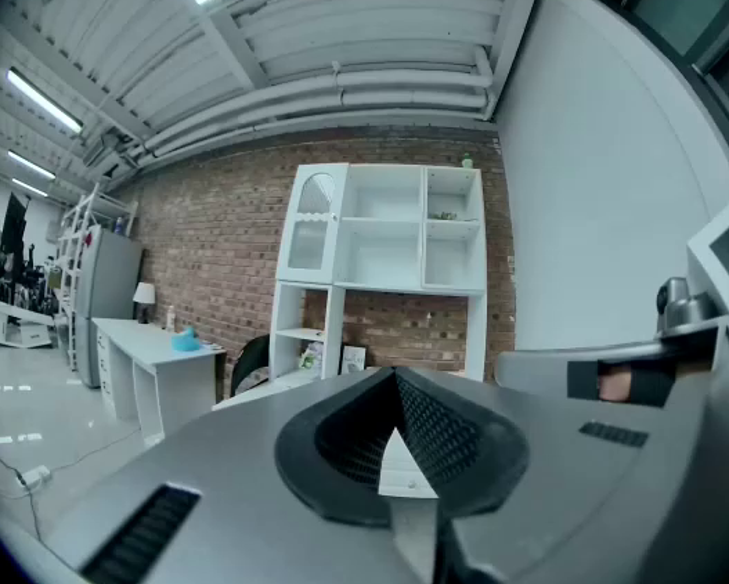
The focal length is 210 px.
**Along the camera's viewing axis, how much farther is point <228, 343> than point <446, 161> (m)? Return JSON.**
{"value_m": 0.21}

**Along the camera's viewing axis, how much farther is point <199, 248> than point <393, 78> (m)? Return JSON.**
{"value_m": 0.67}

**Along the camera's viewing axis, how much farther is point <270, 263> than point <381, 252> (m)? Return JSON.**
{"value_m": 0.21}

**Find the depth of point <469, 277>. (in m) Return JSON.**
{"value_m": 1.00}

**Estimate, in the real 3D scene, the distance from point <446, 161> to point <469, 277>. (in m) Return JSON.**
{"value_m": 0.86}

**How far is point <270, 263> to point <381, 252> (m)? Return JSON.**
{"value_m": 0.77}

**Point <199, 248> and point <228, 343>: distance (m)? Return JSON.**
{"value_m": 0.84}

